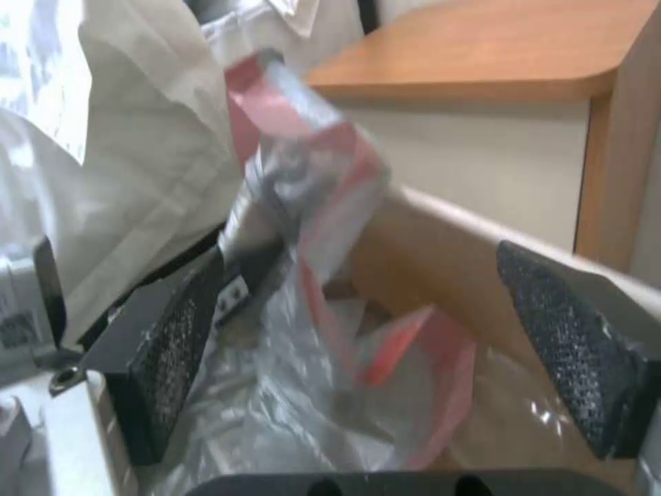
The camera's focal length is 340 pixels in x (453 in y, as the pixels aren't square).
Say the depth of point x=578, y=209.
30 cm.

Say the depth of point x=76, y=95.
23 cm.

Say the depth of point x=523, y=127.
30 cm.

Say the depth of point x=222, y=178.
38 cm.

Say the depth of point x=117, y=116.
29 cm.

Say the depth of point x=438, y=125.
37 cm.

